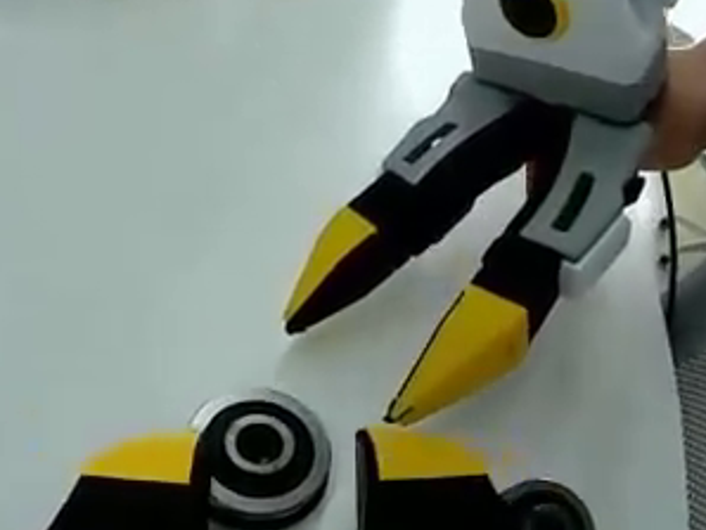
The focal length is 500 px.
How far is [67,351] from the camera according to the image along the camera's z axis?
0.156 metres

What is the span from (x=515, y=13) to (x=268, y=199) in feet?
0.483

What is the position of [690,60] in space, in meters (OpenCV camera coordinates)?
(0.170, -0.093, 0.192)

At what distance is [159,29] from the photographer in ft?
1.309

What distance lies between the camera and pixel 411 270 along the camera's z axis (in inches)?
9.17

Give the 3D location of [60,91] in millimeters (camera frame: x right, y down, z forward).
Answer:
(-197, -114, 284)

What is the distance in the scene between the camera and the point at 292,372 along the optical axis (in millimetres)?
177

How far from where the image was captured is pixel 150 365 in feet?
0.536

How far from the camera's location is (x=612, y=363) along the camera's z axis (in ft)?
0.713

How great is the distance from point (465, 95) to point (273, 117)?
0.501 ft

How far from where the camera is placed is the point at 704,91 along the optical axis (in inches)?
7.40

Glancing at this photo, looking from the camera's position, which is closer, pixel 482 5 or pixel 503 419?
pixel 482 5

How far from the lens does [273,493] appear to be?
12.5 cm

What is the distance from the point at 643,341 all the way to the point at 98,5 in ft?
1.840

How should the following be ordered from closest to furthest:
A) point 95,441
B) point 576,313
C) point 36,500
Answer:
point 36,500, point 95,441, point 576,313

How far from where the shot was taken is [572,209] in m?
0.153

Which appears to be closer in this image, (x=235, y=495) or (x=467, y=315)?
(x=235, y=495)

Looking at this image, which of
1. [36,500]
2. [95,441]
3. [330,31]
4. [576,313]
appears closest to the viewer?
[36,500]

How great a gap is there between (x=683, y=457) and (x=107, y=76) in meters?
0.418

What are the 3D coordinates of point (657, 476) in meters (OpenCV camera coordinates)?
(0.130, 0.093, 0.172)

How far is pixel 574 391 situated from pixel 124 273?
0.642 feet

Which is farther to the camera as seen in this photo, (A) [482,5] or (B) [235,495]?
(A) [482,5]

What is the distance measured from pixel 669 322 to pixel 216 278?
0.250 metres
